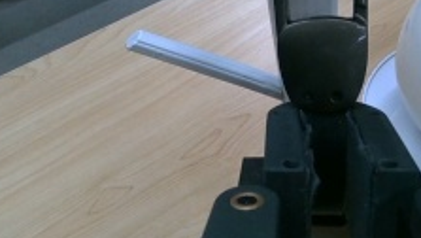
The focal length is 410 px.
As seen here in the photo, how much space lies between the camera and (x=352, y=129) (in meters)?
0.095

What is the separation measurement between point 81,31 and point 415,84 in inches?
58.63

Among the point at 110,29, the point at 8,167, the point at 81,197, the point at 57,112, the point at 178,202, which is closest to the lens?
the point at 178,202

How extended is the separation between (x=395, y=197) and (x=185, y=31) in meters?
0.344

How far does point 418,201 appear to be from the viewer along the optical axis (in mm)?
67

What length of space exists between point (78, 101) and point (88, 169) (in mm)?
74

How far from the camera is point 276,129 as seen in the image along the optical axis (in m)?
0.096

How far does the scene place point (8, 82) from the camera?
399 mm

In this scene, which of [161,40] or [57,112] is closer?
[161,40]

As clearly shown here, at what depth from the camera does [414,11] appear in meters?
0.215

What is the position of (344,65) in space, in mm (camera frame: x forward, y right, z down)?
(101, 34, -14)

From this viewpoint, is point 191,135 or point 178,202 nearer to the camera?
point 178,202

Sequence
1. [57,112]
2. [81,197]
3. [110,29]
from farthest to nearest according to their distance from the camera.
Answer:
[110,29] > [57,112] > [81,197]

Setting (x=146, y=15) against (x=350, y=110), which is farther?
(x=146, y=15)

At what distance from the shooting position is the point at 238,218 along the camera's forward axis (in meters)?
0.069

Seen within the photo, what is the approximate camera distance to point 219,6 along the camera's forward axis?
413 mm

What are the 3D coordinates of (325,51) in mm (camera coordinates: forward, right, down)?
(100, 29, -17)

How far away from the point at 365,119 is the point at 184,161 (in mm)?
212

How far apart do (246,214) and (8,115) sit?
0.345 meters

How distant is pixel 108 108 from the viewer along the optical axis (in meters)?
0.351

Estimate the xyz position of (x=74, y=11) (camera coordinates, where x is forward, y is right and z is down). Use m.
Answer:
(1.644, -0.500, -0.403)

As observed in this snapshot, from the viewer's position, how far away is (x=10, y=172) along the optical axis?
0.328 metres

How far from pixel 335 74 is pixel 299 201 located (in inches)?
1.56
